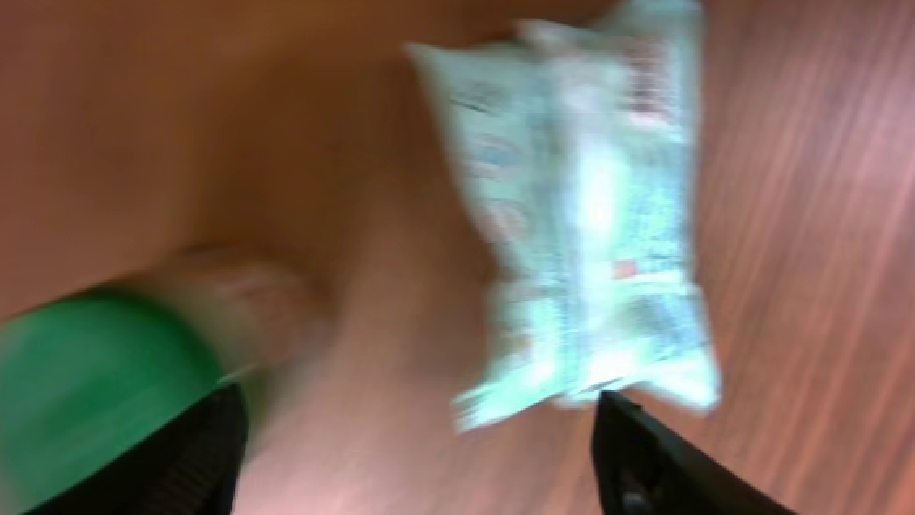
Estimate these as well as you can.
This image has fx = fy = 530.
Operator: On which side, left or right, of the fingers is the crinkled packet located at x=622, y=67?
Robot: right
Operator: How far forward must the end effector still travel before its fingertips come level with the crinkled packet located at x=622, y=67? I need it in inches. Digits only.
Robot: 3.4
Operator: Figure out if the end effector must move up or down in its own image frame to point at the crinkled packet located at x=622, y=67.
Robot: up
